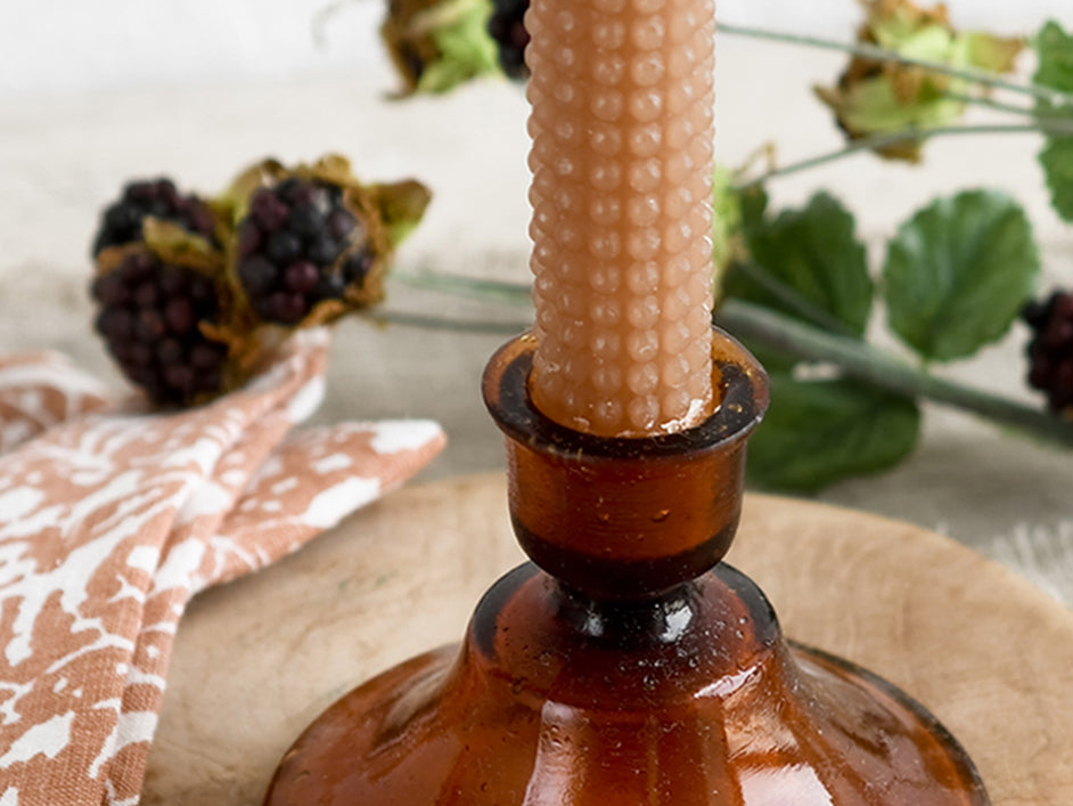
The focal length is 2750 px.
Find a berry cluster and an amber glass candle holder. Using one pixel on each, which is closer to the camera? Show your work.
Berry cluster: pixel (239, 269), depth ≈ 41.5 cm
Amber glass candle holder: pixel (627, 790), depth ≈ 31.4 cm
Comparison: 31.4 < 41.5
Answer: amber glass candle holder
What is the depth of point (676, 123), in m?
0.286
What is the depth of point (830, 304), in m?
0.470
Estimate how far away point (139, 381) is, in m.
0.435
